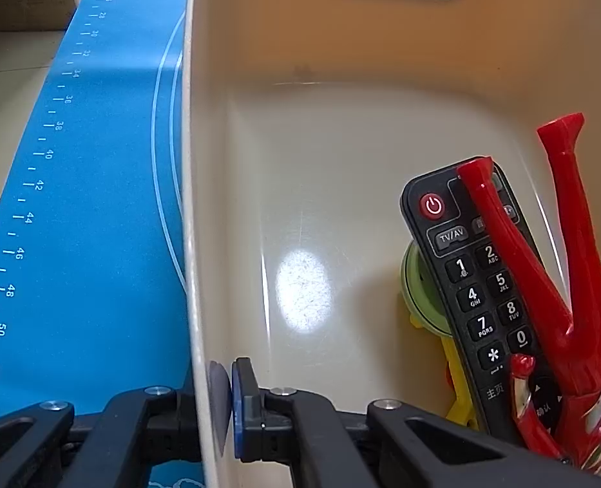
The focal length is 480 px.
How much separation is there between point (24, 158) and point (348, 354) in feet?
0.629

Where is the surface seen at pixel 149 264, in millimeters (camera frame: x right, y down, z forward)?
(-68, 9, 208)

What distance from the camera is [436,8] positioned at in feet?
0.753

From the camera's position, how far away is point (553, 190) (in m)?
0.244

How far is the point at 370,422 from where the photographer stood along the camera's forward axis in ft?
0.302

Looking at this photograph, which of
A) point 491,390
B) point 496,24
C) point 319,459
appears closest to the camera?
point 319,459

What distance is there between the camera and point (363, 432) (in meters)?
0.090

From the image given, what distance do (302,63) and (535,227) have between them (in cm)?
15.4

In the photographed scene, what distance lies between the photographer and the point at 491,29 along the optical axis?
0.238 metres

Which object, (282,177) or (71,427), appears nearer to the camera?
(71,427)

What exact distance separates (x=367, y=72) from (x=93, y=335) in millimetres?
200

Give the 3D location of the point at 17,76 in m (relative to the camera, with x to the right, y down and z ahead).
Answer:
(-0.544, -0.339, 0.791)

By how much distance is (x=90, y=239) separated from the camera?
21.0 cm

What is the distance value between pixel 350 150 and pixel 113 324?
143mm

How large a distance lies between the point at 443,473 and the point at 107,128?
0.233m

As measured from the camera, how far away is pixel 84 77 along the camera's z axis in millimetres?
251

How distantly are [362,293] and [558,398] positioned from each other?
98 mm

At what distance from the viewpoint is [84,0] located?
28.1 cm

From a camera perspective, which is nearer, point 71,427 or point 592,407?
point 71,427

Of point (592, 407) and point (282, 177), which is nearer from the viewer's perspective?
point (592, 407)

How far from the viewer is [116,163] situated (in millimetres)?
229

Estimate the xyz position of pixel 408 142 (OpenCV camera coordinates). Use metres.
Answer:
(0.059, -0.054, 0.252)

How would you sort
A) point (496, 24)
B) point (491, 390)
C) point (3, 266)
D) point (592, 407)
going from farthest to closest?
point (496, 24) → point (3, 266) → point (491, 390) → point (592, 407)
